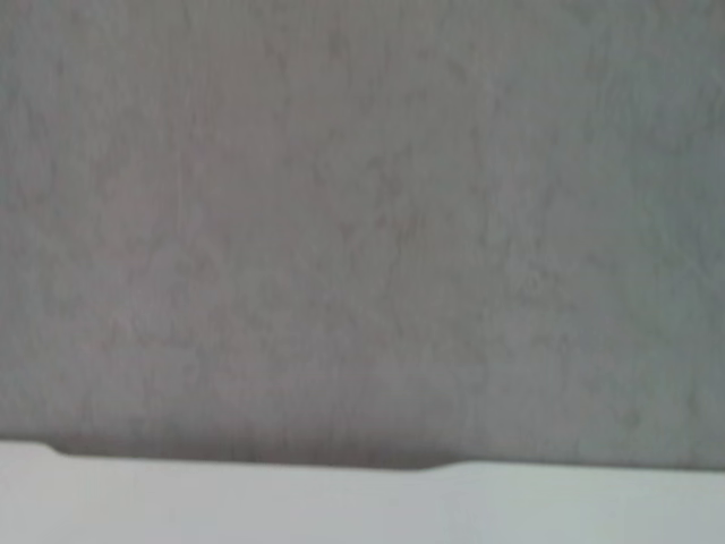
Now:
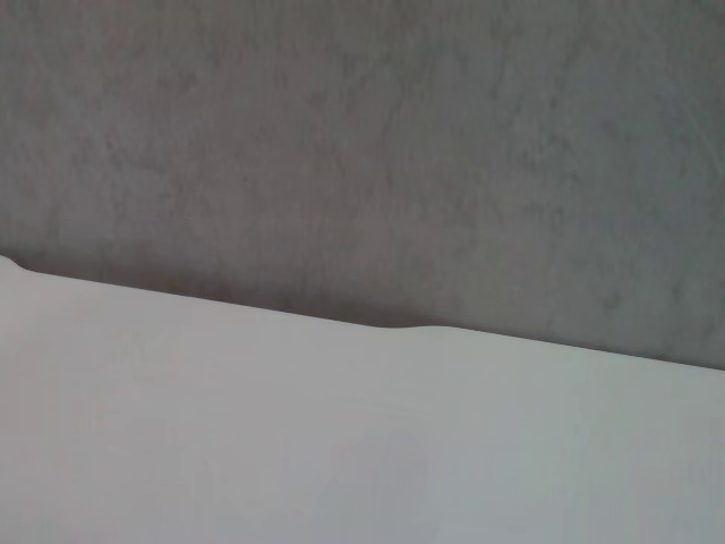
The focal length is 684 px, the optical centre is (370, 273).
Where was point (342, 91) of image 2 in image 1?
[345, 254]
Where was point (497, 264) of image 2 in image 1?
[513, 395]
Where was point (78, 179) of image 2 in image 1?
[108, 362]
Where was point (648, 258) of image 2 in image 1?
[656, 374]
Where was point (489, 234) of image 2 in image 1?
[501, 367]
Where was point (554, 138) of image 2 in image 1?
[546, 274]
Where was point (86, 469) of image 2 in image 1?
out of view
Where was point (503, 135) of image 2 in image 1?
[498, 276]
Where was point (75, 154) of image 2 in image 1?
[104, 340]
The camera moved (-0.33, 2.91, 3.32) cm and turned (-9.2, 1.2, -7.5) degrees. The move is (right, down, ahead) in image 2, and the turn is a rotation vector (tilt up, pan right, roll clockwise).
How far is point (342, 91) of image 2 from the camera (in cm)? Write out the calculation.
Same point in image 1: (345, 254)
Lens distortion: small
With the camera's turn undone = (345, 254) rotated by (9.2, -1.2, 7.5) degrees = (340, 139)
Shift in y = 139 - 91 = 48 px
Pixels from centre = 139 - 273 = -134 px
Depth = (focal length · move down - pixels from centre · move ahead) / shift = (684 · 2.91 - (-134) · 3.32) / 48 = (1990.44 - (-444.88)) / 48 = 2435.32 / 48 = 50.7 cm
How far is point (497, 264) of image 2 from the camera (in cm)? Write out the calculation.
Same point in image 1: (513, 395)
Lens distortion: small
With the camera's turn undone = (513, 395) rotated by (9.2, -1.2, 7.5) degrees = (486, 300)
Shift in y = 300 - 264 = 36 px
Pixels from centre = 300 - 273 = 27 px
Depth = (focal length · move down - pixels from centre · move ahead) / shift = (684 · 2.91 - 27 · 3.32) / 36 = (1990.44 - 89.64) / 36 = 1900.8 / 36 = 52.8 cm
